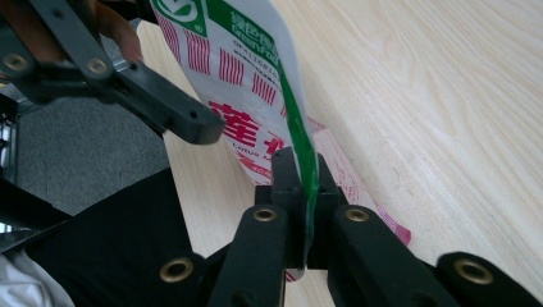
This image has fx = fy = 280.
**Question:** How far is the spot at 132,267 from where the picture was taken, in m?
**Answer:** ~0.305 metres.

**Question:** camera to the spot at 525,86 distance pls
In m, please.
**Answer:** ~0.238 metres.

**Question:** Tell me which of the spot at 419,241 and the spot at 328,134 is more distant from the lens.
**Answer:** The spot at 328,134.

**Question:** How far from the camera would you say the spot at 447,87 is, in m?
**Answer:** ~0.249 metres.

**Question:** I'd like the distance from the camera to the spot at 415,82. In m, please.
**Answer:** ~0.256 metres.

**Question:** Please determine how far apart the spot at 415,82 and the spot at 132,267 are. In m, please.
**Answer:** ~0.349 metres.

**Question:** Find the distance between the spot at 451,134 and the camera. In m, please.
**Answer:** ~0.232 metres.

